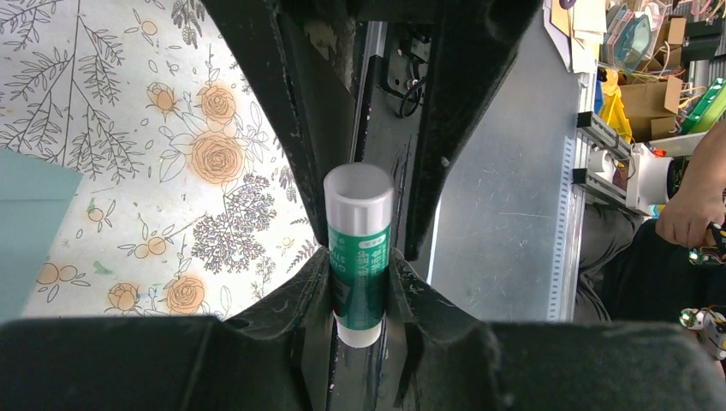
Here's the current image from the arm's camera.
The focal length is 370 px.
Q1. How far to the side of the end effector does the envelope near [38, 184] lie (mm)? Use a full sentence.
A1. The side offset from the fingertips to the envelope near [38, 184] works out to 192 mm to the left.

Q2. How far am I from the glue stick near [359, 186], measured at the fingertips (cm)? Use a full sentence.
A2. Measured from the fingertips, the glue stick near [359, 186] is 5.4 cm away.

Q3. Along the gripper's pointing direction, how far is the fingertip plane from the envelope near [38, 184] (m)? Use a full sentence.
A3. Measured along the approach axis, the fingertips are short of the envelope near [38, 184] by 0.069 m.

